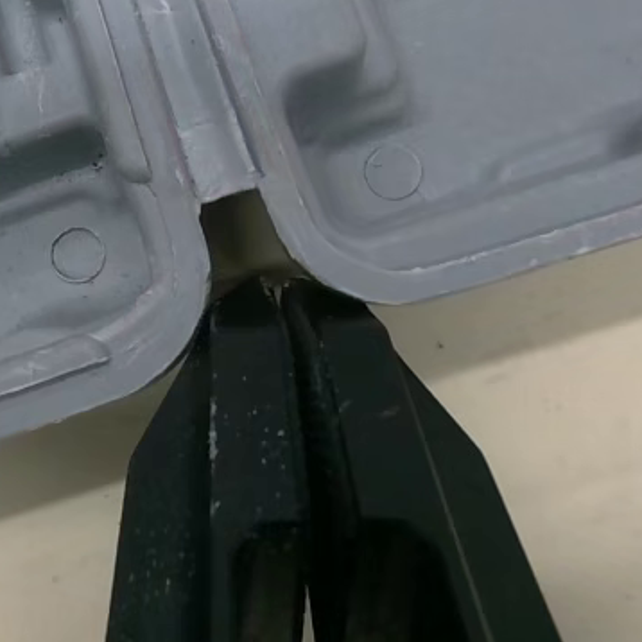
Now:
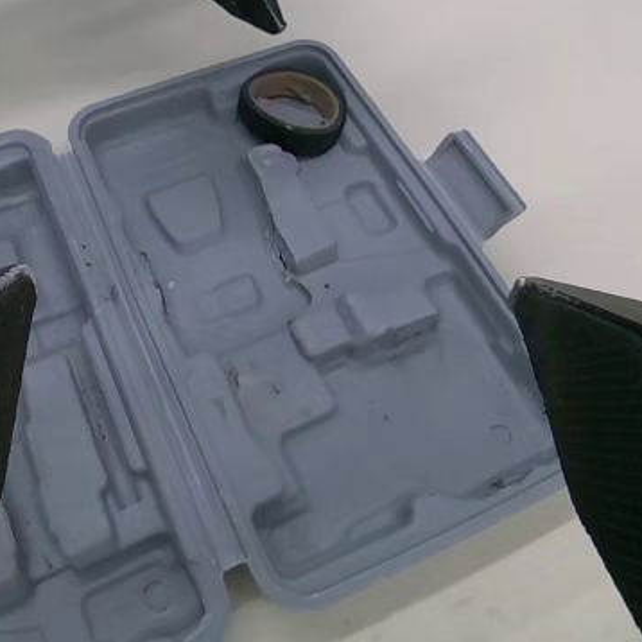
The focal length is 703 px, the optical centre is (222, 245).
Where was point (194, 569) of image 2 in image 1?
[137, 193]
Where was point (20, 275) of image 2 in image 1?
out of view
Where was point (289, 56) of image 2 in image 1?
out of view
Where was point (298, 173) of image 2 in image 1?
out of view
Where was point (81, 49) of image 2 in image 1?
out of view
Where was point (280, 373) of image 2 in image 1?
out of view
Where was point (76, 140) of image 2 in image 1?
out of view
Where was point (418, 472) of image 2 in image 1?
out of view
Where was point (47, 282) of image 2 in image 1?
out of view
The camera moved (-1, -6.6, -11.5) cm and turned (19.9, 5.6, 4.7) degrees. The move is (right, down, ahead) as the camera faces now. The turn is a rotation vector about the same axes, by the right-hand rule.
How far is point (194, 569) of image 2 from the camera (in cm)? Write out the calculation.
Match in image 1: (137, 193)
Lens distortion: small
With the camera's turn undone = (137, 193) rotated by (-19.9, -5.6, -4.7) degrees = (67, 454)
Shift in x = 67 − 194 = -127 px
Pixels from centre = 67 − 222 = -155 px
Depth = (focal length × move right − pixels from centre × move ahead) / shift = (703 × (-1) − (-155) × (-11.5)) / (-127) = (-703 − 1782.5) / (-127) = -2485.5 / (-127) = 19.6 cm
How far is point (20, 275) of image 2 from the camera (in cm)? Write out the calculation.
Match in image 1: out of view, so can't triangulate
Depth by eye ≈ 9.8 cm
